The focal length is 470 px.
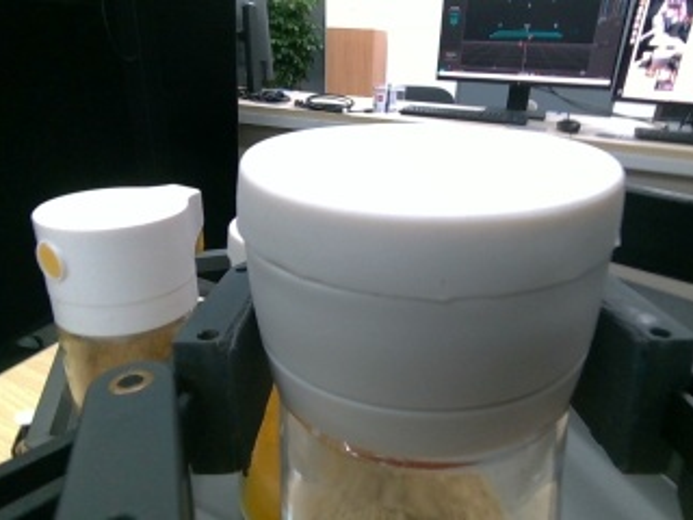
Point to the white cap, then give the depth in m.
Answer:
(427, 230), 0.054 m

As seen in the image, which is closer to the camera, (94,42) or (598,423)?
(598,423)

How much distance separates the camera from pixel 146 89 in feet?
4.844

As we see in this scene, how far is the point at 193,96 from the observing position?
1.481m

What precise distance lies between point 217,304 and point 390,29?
4.287 metres

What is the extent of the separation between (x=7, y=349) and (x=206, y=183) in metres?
0.762

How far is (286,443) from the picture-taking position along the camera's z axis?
0.275ft

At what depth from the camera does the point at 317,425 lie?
74mm

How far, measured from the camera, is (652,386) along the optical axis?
0.071 metres

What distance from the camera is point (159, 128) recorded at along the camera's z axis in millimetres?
1548

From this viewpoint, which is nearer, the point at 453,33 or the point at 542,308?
the point at 542,308

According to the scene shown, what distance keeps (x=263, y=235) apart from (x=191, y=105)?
157.7cm

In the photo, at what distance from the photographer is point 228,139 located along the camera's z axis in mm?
1507

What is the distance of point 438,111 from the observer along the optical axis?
1.717 meters

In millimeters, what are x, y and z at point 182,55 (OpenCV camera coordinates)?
(-489, -615, 1438)

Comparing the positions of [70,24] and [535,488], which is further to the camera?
[70,24]

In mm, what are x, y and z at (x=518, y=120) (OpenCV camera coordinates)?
(604, -489, 1622)
